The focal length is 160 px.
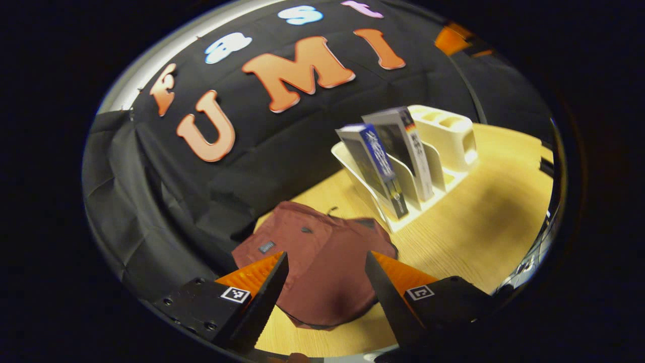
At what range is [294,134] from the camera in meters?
0.60

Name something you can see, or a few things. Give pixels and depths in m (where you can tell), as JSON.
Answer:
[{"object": "schoolbag", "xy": [318, 262], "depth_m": 0.320}, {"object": "table", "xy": [484, 212]}]

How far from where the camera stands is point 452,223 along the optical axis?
0.24 meters

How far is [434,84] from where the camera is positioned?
1.526 feet

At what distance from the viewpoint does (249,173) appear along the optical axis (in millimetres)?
659

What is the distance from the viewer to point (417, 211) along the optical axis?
1.062 feet

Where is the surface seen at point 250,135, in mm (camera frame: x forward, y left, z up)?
(572, 285, 223)

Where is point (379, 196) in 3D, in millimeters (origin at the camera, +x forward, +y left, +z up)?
(389, -146, -36)

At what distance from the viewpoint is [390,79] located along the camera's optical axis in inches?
18.50

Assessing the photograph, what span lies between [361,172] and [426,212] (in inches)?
8.93

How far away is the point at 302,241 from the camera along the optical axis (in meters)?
0.39

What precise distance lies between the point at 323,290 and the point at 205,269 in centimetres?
60.6

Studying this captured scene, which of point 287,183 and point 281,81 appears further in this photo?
point 287,183

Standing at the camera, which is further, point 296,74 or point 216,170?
point 216,170

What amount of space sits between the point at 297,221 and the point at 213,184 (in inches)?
19.99

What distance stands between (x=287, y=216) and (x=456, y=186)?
49.6cm

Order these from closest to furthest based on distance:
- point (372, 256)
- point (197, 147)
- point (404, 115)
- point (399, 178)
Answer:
1. point (372, 256)
2. point (404, 115)
3. point (399, 178)
4. point (197, 147)

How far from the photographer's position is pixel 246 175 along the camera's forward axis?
664 millimetres
